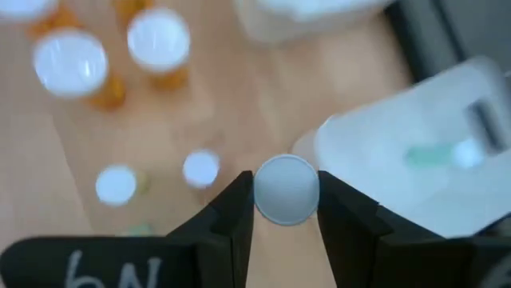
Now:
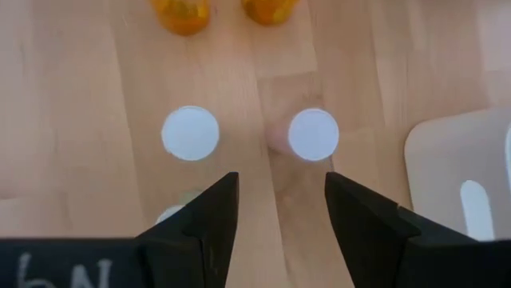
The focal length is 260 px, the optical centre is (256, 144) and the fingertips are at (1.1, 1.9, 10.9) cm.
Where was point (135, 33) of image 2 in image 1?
[70, 116]
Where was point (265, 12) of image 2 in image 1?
[166, 82]
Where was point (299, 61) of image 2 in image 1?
[200, 110]
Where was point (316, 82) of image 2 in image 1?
[216, 123]
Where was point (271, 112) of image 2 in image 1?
[185, 152]
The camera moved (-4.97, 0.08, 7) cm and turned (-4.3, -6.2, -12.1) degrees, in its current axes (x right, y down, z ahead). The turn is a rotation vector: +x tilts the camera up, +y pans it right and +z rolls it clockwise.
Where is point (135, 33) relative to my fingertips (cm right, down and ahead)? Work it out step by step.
Match in image 1: (70, 116)
Lens distortion: small
With the camera's turn undone = (70, 116) rotated by (4.3, 6.2, 12.1) degrees = (118, 65)
Shift in y = 65 - 33 = 32 px
Pixels from centre = 65 - 144 = -79 px
Depth = (focal length · move down - pixels from centre · move ahead) / shift = (260 · 0.08 - (-79) · 7) / 32 = (20.8 - (-553)) / 32 = 573.8 / 32 = 17.9 cm
Right of the camera = (x - centre x) · depth / focal length = (135 - 256) · 17.9 / 260 = -8.3 cm
Down from the camera = (y - centre y) · depth / focal length = (33 - 144) · 17.9 / 260 = -7.6 cm
Offset = (right, down, depth) - fingertips = (-8.3, -7.6, 17.9) - (1.1, 1.9, 10.9) = (-9.4, -9.5, 7.0) cm
Is that point where the fingertips would close? no
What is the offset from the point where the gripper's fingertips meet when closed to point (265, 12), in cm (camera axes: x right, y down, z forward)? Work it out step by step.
Match in image 1: (166, 82)
Lens distortion: small
With the camera's turn undone = (166, 82) rotated by (4.3, 6.2, 12.1) degrees = (211, 49)
Shift in x = 211 - 265 = -54 px
Pixels from centre = 211 - 256 = -45 px
Depth = (focal length · move right - pixels from centre · move ahead) / shift = (260 · (-4.97) - (-45) · 7) / (-54) = (-1292.2 - (-315)) / (-54) = -977.2 / (-54) = 18.1 cm
Right of the camera = (x - centre x) · depth / focal length = (265 - 256) · 18.1 / 260 = 0.6 cm
Down from the camera = (y - centre y) · depth / focal length = (12 - 144) · 18.1 / 260 = -9.2 cm
Offset = (right, down, depth) - fingertips = (0.6, -9.2, 18.1) - (1.1, 1.9, 10.9) = (-0.5, -11.1, 7.2) cm
Is that point where the fingertips would close? no
